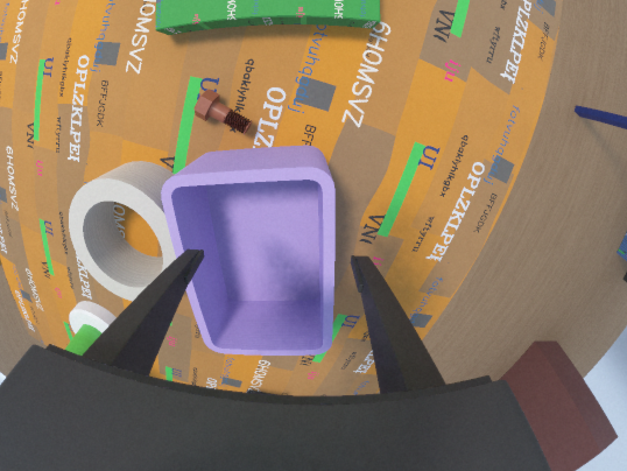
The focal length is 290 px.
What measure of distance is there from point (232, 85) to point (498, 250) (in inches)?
56.13

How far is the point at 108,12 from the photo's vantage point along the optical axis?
5.34 inches

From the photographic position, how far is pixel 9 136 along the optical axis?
171 mm

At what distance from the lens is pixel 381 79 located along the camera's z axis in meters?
0.179

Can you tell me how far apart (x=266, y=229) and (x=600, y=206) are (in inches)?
80.06

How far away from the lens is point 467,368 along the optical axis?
1682 mm

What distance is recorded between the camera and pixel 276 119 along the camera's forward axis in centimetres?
19.1

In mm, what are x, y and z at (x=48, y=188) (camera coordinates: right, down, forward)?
(-272, -42, 203)

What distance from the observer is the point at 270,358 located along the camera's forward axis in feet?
1.020

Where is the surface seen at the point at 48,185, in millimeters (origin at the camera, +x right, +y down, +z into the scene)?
(-271, -44, 202)

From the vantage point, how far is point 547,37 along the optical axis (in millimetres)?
154

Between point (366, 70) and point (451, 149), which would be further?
point (451, 149)

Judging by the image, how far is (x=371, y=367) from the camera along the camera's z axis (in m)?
0.327

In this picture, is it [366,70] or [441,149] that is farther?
[441,149]

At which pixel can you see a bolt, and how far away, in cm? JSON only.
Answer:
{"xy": [220, 112], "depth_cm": 17.2}

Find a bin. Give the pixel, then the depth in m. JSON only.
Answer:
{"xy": [258, 247], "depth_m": 0.236}

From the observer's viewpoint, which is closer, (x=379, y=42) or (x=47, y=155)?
(x=379, y=42)

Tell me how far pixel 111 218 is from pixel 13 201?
0.174 meters

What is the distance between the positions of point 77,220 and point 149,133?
3.62 inches
